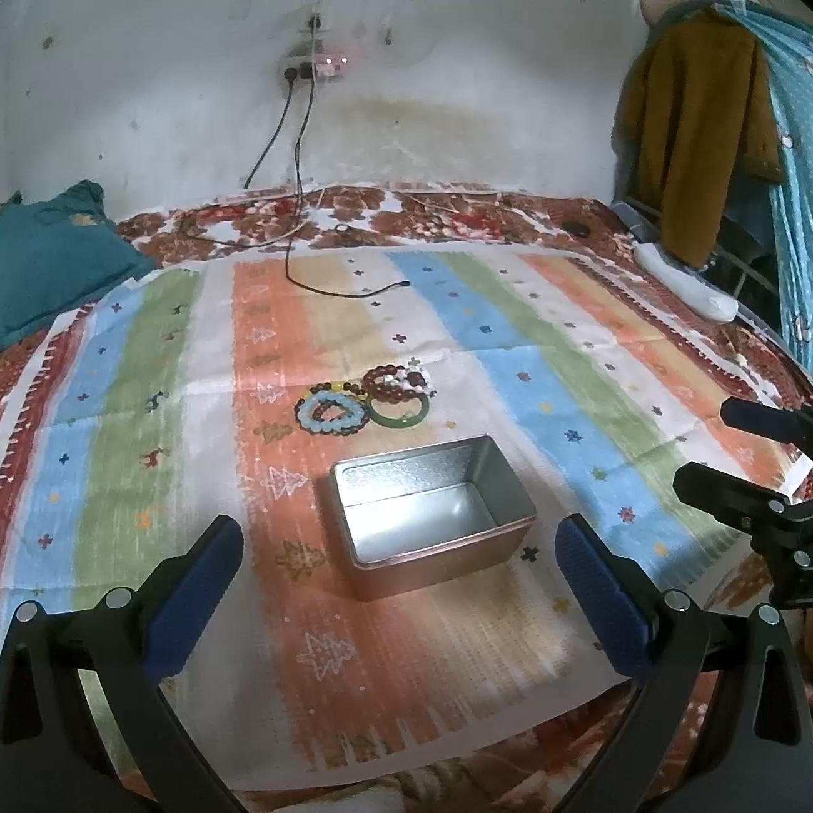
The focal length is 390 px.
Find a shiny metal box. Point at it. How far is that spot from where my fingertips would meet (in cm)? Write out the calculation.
Where the fingertips would meet: pixel (398, 513), depth ~ 13.1 cm
Shiny metal box: pixel (439, 512), depth ~ 33.7 cm
Forward = object depth - fingertip depth = 33.7 - 13.1 = 20.6 cm
Right of the fingertips ~ 3.7 cm
Down from the fingertips ~ 5.5 cm
Straight-line distance = sqrt(forward**2 + right**2 + down**2) = sqrt(20.6**2 + 3.7**2 + 5.5**2) = 21.6 cm
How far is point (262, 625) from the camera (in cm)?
23.9
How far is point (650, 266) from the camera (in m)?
0.954
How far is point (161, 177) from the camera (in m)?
0.771
